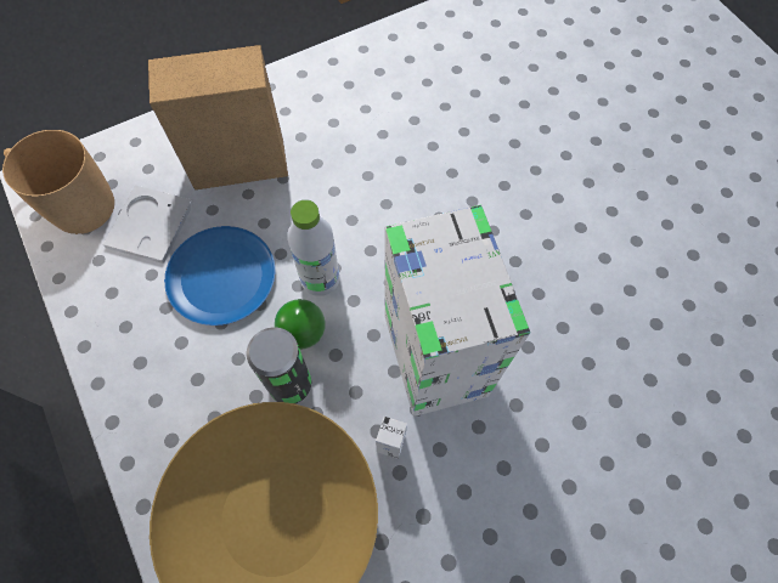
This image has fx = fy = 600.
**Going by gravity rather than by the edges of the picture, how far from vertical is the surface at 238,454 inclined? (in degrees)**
57°.

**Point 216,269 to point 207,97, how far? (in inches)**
8.7in.

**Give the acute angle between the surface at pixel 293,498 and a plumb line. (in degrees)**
90°.

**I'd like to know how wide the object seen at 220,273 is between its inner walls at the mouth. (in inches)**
5.5in.

